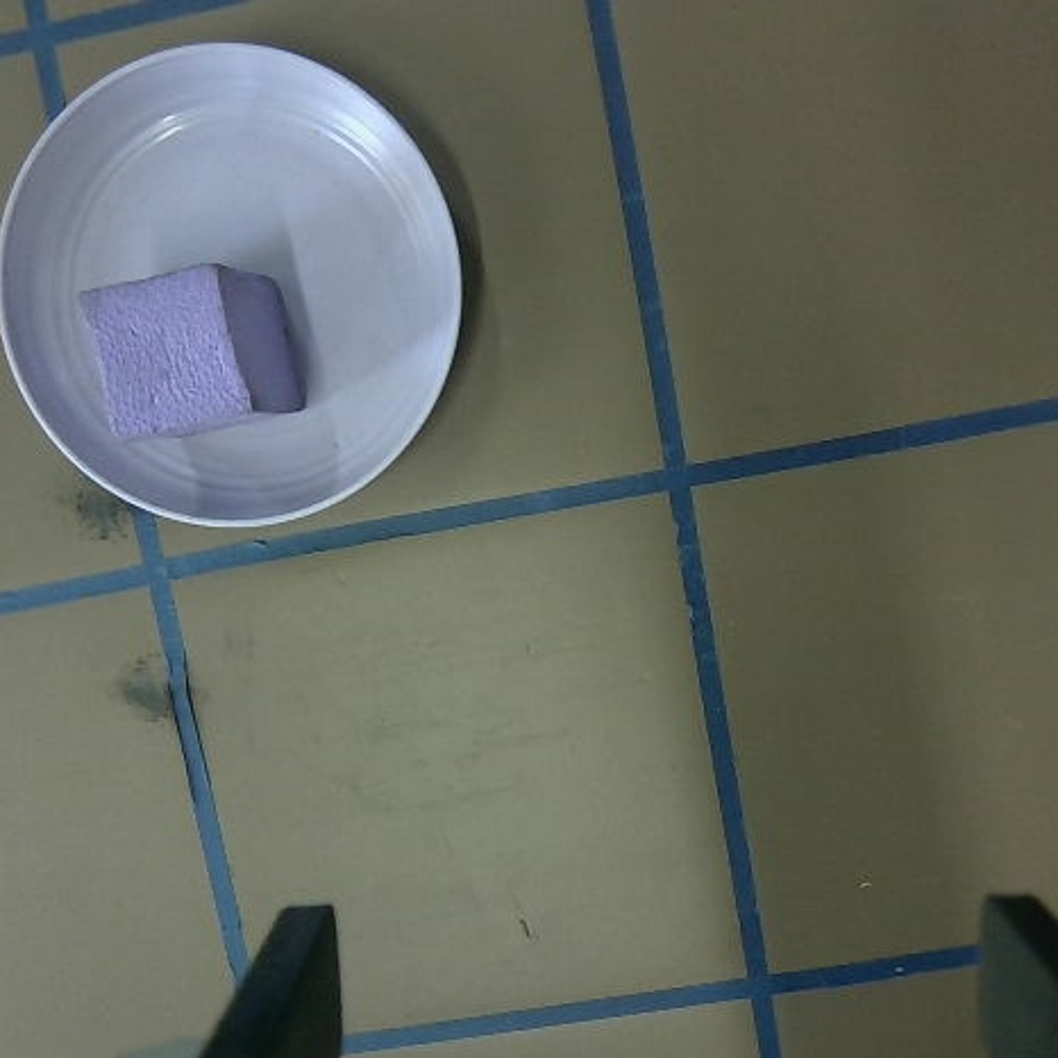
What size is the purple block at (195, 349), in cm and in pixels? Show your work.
Actual size ≈ 7.9 cm
Opposite edges: (103, 371), (289, 328)
Size in pixels = √((289 − 103)² + (371 − 328)²) = 191 px
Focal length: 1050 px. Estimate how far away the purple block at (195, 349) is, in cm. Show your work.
Depth = focal length × actual size ÷ size in pixels = 1050 × 7.9 ÷ 191 = 43.4 cm
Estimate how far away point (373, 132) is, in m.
0.43
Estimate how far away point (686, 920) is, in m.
0.48
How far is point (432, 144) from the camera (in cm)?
45.0
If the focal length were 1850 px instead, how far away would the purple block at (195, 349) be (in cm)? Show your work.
Depth = focal length × actual size ÷ size in pixels = 1850 × 7.9 ÷ 191 = 76.5 cm
